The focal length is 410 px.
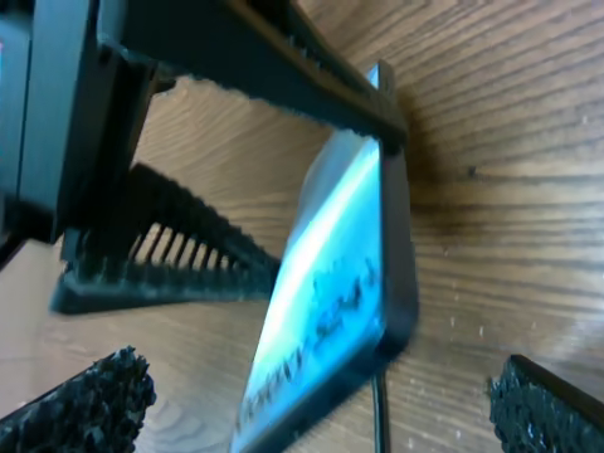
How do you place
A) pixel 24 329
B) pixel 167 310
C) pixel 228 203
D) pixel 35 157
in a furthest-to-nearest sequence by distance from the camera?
pixel 24 329 → pixel 167 310 → pixel 228 203 → pixel 35 157

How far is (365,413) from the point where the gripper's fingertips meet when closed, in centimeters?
12.2

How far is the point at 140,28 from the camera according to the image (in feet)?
0.26

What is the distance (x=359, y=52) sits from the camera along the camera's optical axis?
0.23m

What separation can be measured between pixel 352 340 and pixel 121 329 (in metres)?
0.43

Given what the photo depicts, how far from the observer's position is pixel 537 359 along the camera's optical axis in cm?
14.5

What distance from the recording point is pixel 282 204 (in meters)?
0.27

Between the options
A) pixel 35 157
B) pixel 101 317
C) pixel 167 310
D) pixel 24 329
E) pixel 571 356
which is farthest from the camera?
pixel 24 329

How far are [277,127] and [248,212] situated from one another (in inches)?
2.50

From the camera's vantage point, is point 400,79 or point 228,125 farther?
point 228,125

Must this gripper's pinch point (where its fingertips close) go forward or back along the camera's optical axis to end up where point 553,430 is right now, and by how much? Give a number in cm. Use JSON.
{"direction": "back", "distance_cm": 2.2}

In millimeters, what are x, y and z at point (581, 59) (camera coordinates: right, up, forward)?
(105, 63, 146)

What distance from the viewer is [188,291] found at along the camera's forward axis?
14.2 cm

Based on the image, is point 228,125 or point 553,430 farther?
point 228,125

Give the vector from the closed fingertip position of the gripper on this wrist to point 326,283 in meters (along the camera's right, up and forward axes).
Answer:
(0.001, 0.020, 0.009)

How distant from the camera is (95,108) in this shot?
0.10m

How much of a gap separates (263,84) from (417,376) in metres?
0.15

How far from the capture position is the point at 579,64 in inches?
5.76

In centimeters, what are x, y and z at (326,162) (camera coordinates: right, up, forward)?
(1.1, 2.8, 18.0)

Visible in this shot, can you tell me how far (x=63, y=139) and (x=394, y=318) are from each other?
3.26 inches

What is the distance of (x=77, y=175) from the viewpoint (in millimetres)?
115

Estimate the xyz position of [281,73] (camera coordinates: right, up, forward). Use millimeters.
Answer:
(-5, 34, 92)

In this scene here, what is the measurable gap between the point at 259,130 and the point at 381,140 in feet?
0.65

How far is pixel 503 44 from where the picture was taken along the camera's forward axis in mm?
169

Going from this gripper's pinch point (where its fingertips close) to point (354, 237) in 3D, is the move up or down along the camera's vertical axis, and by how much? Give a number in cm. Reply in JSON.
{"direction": "up", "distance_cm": 3.2}

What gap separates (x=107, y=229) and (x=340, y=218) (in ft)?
0.26

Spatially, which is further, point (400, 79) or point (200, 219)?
point (400, 79)
